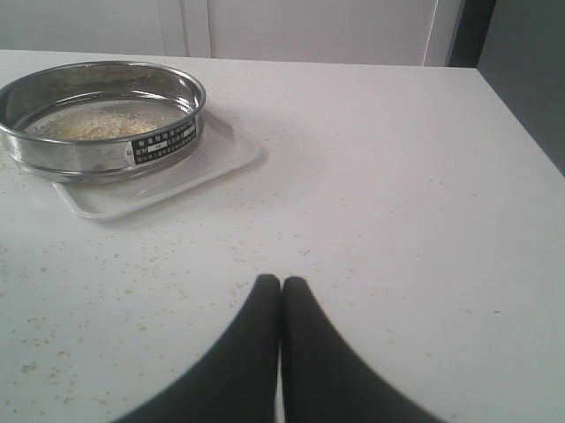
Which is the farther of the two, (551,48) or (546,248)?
(551,48)

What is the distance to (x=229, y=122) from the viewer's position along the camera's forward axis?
1.753 ft

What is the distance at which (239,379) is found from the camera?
6.9 centimetres

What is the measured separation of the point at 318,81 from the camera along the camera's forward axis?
2.108 feet

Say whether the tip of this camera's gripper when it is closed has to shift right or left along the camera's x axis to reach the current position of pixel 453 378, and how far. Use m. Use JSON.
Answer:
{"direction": "right", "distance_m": 0.106}

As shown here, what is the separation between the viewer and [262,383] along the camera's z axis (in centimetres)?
6.9

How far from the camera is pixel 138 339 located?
29.0 cm

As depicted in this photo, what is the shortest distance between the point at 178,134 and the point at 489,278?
11.85 inches

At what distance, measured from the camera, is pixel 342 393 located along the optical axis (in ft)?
0.217

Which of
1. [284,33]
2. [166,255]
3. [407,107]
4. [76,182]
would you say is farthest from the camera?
[284,33]

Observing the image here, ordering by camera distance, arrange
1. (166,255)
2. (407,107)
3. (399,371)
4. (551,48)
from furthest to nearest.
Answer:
(407,107), (551,48), (166,255), (399,371)

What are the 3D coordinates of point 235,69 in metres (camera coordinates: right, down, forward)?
(-0.072, -0.191, 0.678)

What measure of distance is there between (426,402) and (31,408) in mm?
230

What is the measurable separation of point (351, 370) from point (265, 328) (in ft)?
0.068

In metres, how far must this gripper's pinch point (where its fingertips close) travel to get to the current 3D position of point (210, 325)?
0.194

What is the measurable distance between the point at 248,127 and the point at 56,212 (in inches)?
9.11

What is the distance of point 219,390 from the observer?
6.6 cm

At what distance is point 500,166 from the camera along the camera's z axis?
462 millimetres

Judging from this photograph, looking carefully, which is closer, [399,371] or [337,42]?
[399,371]

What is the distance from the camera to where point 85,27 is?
2.980 ft

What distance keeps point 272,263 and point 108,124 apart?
0.287m

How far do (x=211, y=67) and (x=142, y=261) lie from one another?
1.380ft

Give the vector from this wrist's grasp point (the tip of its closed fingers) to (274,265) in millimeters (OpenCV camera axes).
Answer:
(-5, 27, 224)

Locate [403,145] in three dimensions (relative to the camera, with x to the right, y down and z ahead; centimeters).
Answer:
(13.9, -5.2, 49.4)

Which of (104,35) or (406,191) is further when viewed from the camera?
(104,35)

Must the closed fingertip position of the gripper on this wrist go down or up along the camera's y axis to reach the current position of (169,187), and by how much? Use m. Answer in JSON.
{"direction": "up", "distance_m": 0.036}

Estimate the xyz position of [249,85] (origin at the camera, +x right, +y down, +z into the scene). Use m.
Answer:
(-0.046, -0.153, 0.626)
